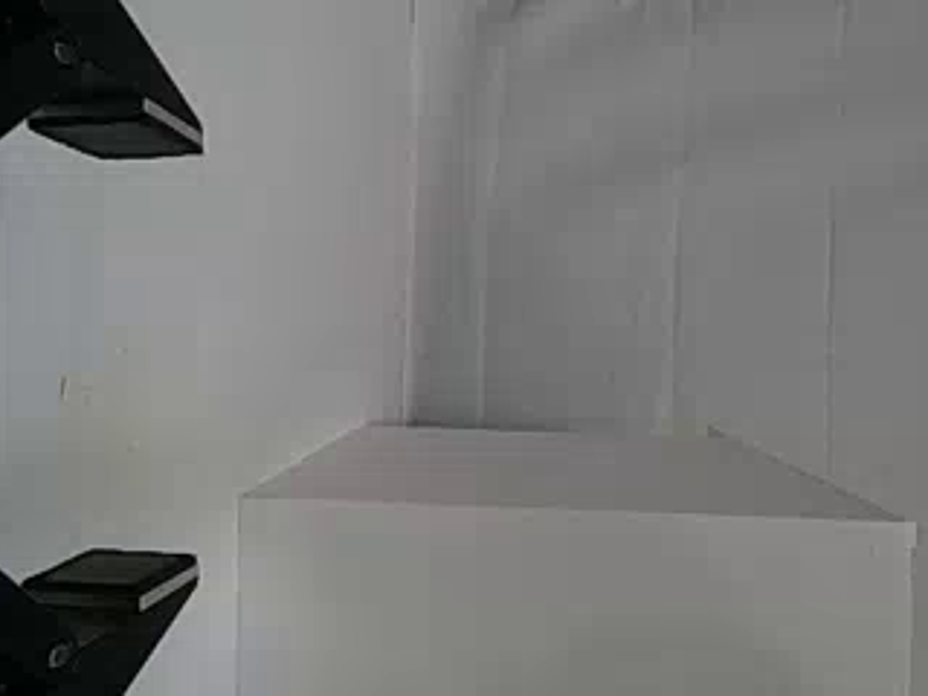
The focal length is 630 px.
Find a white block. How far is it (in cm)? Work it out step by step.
Location: (497, 564)
Opposite edges: (242, 562), (909, 562)
Apparent span = 909 - 242 = 667 px
Real span: about 39.8 cm
Distance = focal length * real span / apparent span = 630 * 39.8 / 667 = 37.6 cm
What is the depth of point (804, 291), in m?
0.94
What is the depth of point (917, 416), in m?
0.93
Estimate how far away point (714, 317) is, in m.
0.94
